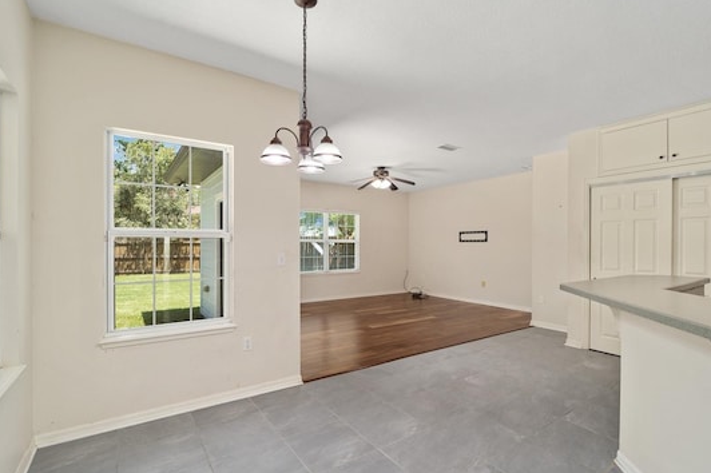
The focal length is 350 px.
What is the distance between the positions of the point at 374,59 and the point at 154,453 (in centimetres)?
299

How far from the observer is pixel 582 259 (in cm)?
405

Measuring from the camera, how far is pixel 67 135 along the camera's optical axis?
2280 mm

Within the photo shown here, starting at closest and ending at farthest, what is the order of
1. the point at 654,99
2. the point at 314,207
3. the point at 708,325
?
the point at 708,325 < the point at 654,99 < the point at 314,207

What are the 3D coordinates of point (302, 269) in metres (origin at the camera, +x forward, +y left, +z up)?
(7.62, 1.15, -0.73)

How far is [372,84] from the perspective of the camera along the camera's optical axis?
10.00 ft

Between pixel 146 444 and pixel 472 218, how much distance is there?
22.2 ft

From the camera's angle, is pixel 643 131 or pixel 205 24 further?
pixel 643 131

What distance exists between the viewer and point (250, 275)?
9.48ft

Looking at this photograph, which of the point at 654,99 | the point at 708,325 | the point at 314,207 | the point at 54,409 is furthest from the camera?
the point at 314,207

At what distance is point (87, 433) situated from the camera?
2232 millimetres

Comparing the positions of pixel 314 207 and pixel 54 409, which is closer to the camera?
pixel 54 409

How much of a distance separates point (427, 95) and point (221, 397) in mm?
3134

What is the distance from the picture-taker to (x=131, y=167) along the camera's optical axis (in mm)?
2538

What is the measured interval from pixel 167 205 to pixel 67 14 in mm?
1250

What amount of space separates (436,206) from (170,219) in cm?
659

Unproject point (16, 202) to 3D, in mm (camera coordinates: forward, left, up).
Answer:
(1896, 1808, 178)

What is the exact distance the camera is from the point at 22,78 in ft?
6.53

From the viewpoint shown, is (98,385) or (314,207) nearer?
(98,385)

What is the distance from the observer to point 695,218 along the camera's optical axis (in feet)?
10.7

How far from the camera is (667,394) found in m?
1.61

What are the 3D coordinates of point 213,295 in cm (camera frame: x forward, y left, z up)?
(282, 115, -49)

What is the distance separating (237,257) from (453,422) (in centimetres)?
205
